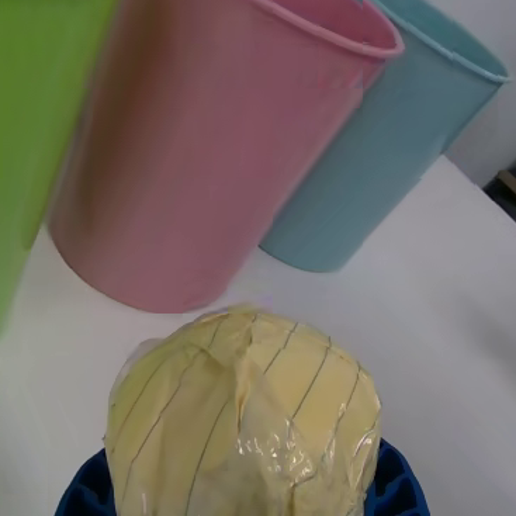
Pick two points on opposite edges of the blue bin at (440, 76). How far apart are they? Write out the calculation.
Real span: about 22.3 cm
Opposite edges: (362, 242), (429, 3)
Span in the image = sqrt((429 - 362)^2 + (242 - 3)^2) = 248 px
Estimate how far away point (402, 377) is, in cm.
46.8
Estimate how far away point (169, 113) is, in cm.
29.4
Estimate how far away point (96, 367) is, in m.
0.341
